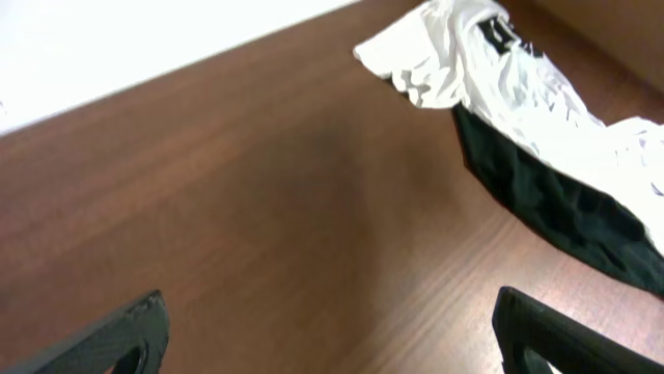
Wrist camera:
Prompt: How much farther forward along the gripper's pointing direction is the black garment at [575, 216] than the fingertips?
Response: About 28.6cm

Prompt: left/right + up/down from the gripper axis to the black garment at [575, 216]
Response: 30.1cm to the right and 14.2cm down

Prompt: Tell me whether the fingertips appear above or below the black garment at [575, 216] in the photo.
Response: Below

